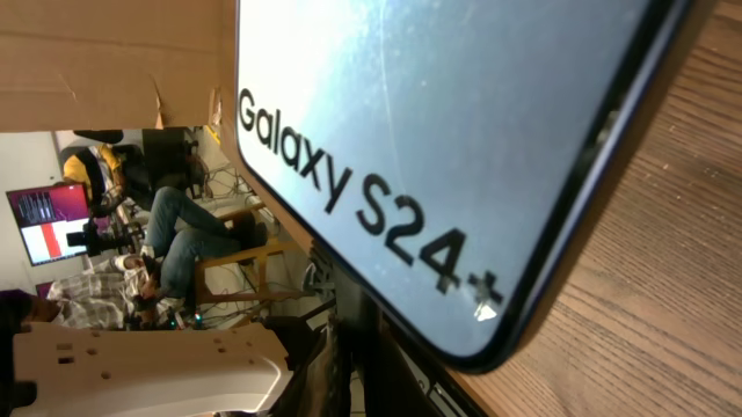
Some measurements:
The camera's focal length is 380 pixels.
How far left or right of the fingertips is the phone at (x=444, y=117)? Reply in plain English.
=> It comes to 9 millimetres to the right.
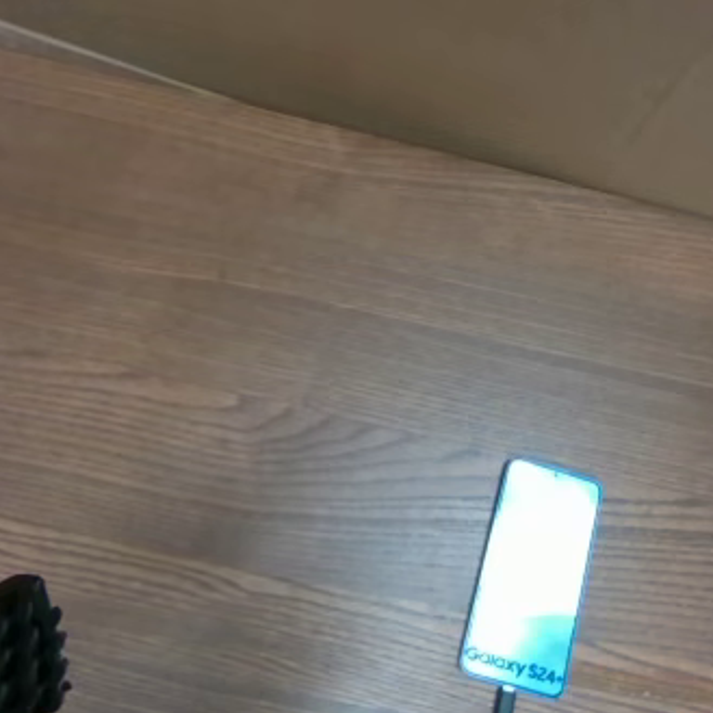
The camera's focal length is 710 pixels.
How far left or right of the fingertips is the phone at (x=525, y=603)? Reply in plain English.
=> It comes to 89 millimetres to the right.
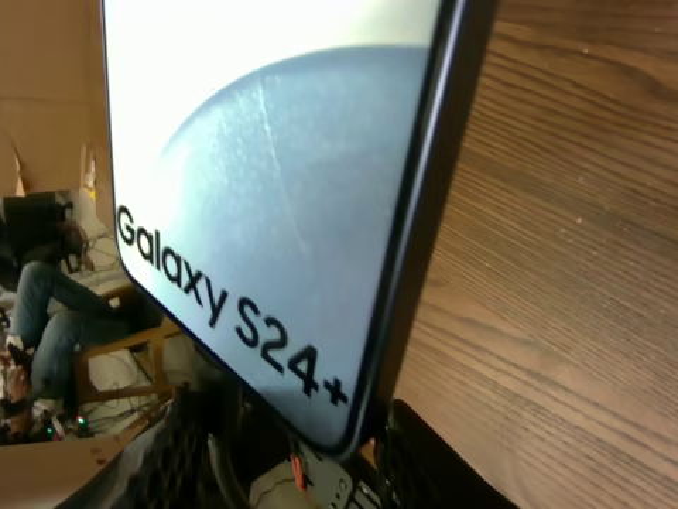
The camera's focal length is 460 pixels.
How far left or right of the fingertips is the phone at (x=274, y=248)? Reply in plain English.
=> It comes to 4 millimetres to the left.
